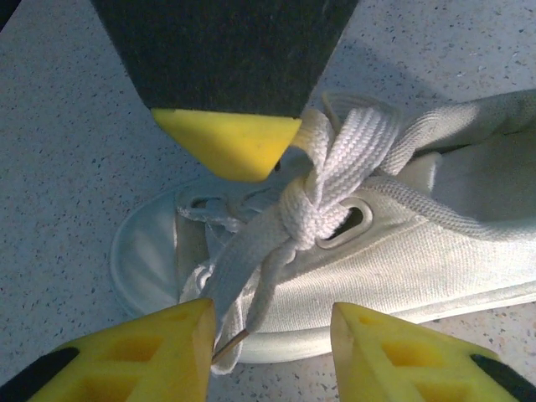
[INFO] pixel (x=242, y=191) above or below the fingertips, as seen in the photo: above
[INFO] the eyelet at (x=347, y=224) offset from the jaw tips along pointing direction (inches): 1
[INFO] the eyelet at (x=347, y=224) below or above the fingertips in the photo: above
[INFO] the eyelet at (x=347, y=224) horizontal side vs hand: right
